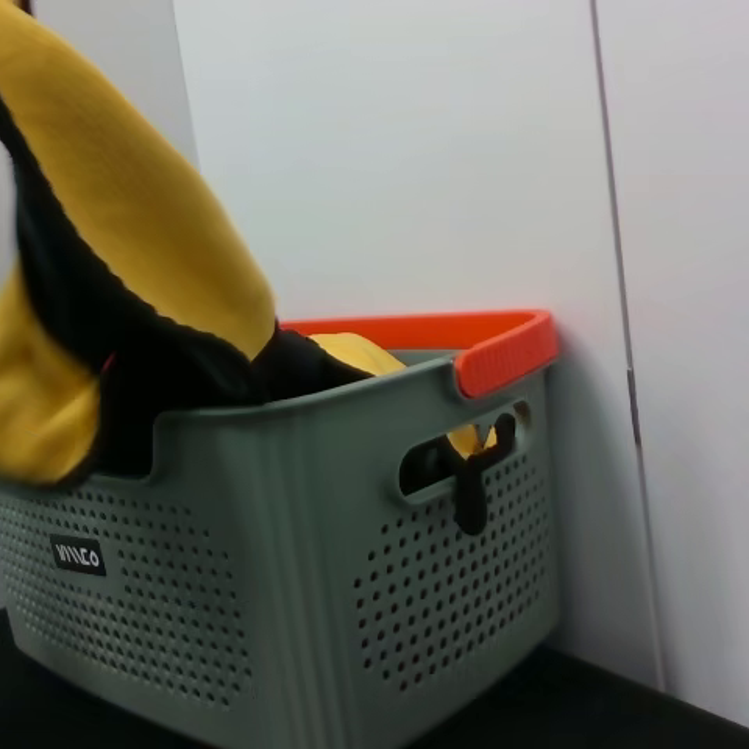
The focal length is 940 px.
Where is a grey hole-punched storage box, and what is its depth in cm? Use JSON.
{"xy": [283, 604], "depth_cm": 43.9}
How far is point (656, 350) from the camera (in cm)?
52.5
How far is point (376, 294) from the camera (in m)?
0.689
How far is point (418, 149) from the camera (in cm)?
63.0
